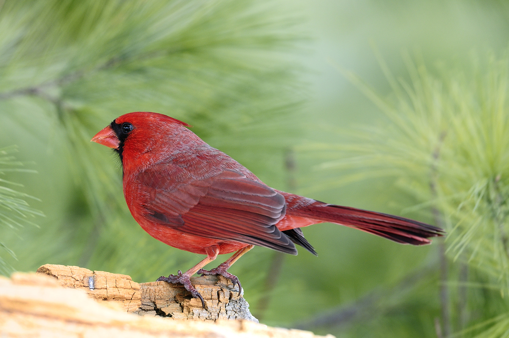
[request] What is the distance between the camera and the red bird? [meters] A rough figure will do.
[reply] Roughly 0.45m from the viewpoint.
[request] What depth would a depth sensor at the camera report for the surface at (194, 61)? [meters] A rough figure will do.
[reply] I'd say 0.56m.
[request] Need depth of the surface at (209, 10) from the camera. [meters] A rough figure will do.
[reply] Looks like 0.54m.
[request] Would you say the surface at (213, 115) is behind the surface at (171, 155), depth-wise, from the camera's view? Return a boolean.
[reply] True
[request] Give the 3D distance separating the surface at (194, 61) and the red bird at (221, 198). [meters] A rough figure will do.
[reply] 0.15m
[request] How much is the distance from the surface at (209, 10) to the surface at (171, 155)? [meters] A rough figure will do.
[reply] The distance is about 0.13m.
